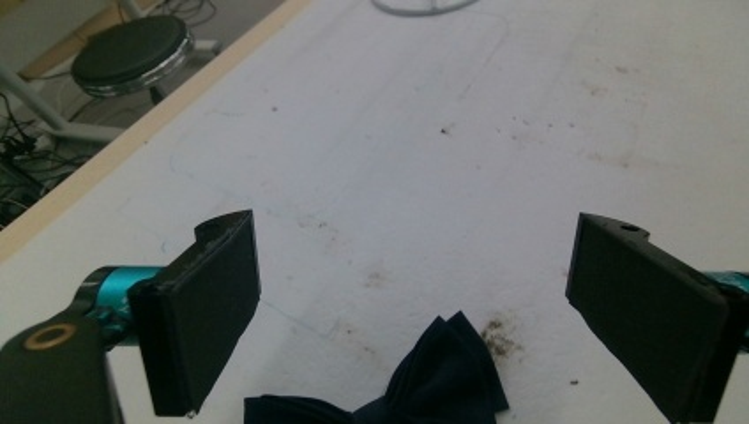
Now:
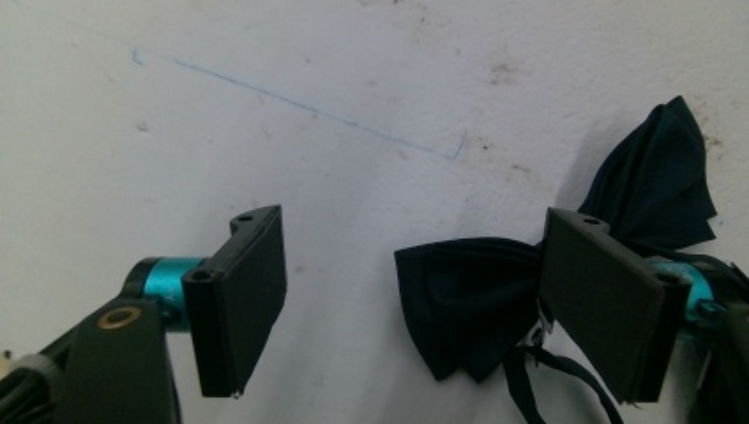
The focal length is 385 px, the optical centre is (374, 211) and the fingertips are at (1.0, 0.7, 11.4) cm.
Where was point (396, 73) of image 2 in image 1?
[306, 272]
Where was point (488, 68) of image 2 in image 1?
[366, 274]
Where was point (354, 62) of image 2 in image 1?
[283, 263]
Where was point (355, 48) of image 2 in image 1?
[287, 254]
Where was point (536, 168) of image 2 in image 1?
[380, 351]
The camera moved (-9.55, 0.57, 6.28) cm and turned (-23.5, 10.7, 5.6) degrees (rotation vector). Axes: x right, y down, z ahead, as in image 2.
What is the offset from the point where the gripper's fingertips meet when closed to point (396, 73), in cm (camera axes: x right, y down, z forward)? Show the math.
Match in image 1: (306, 272)
Lens distortion: small
Without the rotation = (306, 272) rotated by (23.5, -10.7, -5.6) degrees = (224, 121)
Disparity in x = 224 - 396 = -172 px
Pixels from centre = 224 - 374 = -150 px
Depth = (focal length * move right - pixels from centre * move ahead) / disparity = (385 * (-9.55) - (-150) * 6.28) / (-172) = (-3676.75 - (-942)) / (-172) = -2734.75 / (-172) = 15.9 cm
Right of the camera = (x - centre x) * depth / focal length = (396 - 374) * 15.9 / 385 = 0.9 cm
Down from the camera = (y - centre y) * depth / focal length = (73 - 211) * 15.9 / 385 = -5.7 cm
Offset = (right, down, depth) - fingertips = (0.9, -5.7, 15.9) - (1.0, 0.7, 11.4) = (-0.1, -6.4, 4.5) cm
Between the fingers? no
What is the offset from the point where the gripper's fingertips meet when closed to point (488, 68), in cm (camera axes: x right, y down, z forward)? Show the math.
Match in image 1: (366, 274)
Lens distortion: small
Without the rotation = (366, 274) rotated by (23.5, -10.7, -5.6) degrees = (290, 117)
Disparity in x = 290 - 488 = -198 px
Pixels from centre = 290 - 374 = -84 px
Depth = (focal length * move right - pixels from centre * move ahead) / disparity = (385 * (-9.55) - (-84) * 6.28) / (-198) = (-3676.75 - (-527.52)) / (-198) = -3149.23 / (-198) = 15.9 cm
Right of the camera = (x - centre x) * depth / focal length = (488 - 374) * 15.9 / 385 = 4.7 cm
Down from the camera = (y - centre y) * depth / focal length = (68 - 211) * 15.9 / 385 = -5.9 cm
Offset = (right, down, depth) - fingertips = (4.7, -5.9, 15.9) - (1.0, 0.7, 11.4) = (3.7, -6.6, 4.5) cm
Between the fingers? no
